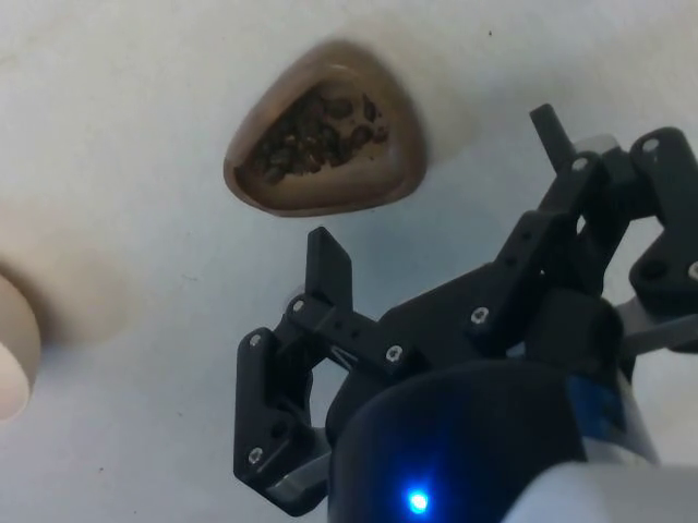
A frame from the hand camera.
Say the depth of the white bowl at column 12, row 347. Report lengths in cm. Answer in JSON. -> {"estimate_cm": 36.2}
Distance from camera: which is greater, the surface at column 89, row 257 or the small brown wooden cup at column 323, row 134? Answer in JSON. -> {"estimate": "surface at column 89, row 257"}
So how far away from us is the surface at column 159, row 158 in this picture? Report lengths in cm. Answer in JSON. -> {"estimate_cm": 33.3}
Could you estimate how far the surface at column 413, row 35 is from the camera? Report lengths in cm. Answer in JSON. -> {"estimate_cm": 27.7}
